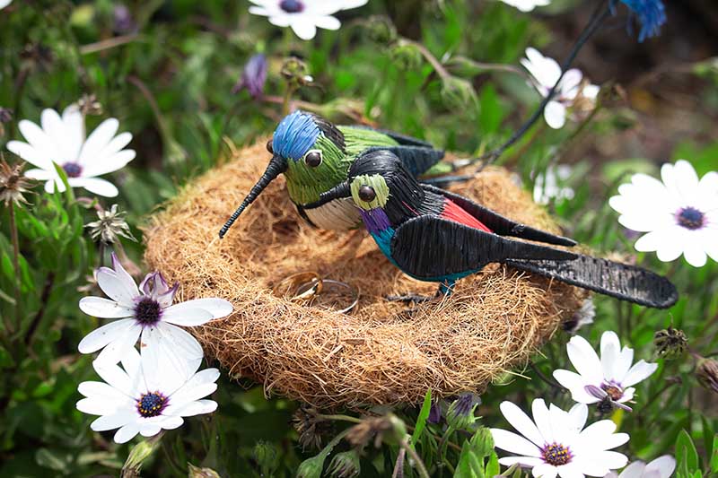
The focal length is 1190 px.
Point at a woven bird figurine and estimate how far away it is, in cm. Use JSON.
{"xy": [472, 237], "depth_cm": 50.4}
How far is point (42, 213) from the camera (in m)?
0.565
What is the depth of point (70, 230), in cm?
55.1
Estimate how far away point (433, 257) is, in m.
0.506
